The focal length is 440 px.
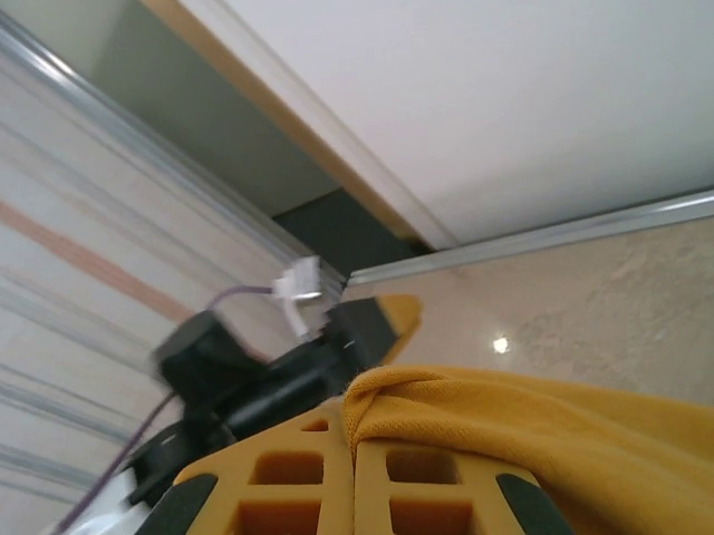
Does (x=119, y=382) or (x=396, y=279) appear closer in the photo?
(x=119, y=382)

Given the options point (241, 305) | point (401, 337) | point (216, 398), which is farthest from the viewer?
point (241, 305)

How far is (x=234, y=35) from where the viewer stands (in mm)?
656

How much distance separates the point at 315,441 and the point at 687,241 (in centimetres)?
62.1

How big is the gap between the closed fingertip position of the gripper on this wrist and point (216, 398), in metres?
0.31

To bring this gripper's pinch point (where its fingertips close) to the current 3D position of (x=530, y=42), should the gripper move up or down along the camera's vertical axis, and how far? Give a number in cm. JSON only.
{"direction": "up", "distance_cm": 30.1}

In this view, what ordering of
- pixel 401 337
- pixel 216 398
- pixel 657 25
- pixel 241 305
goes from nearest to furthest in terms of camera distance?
pixel 401 337 < pixel 216 398 < pixel 657 25 < pixel 241 305

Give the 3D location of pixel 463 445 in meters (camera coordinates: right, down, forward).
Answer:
(0.017, 0.029, 0.069)

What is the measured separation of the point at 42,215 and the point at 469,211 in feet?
2.38

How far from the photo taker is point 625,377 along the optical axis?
0.49 meters

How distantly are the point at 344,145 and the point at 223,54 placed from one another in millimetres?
241

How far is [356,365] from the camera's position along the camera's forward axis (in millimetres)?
341

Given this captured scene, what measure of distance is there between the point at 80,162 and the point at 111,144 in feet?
0.20

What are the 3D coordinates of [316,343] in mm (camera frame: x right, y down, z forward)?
(-32, 66, 369)

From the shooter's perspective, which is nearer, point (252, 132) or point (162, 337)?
point (162, 337)

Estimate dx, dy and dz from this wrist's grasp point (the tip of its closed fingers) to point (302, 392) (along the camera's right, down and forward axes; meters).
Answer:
(-0.044, 0.075, 0.280)

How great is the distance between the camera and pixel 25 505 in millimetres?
631

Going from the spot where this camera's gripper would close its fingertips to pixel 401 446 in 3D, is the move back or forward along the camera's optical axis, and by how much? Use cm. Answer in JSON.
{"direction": "back", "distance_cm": 2.2}

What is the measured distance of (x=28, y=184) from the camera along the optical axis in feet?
2.27

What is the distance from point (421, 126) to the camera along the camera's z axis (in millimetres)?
689

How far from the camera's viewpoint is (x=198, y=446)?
1.206 feet

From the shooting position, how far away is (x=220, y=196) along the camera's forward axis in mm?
887

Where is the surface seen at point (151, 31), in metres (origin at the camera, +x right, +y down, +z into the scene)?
(-1.182, -1.357, 2.534)

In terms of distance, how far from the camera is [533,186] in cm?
71.3

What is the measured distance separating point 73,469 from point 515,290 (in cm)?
73.8

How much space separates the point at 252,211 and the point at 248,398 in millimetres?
607

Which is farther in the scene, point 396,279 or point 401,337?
point 396,279
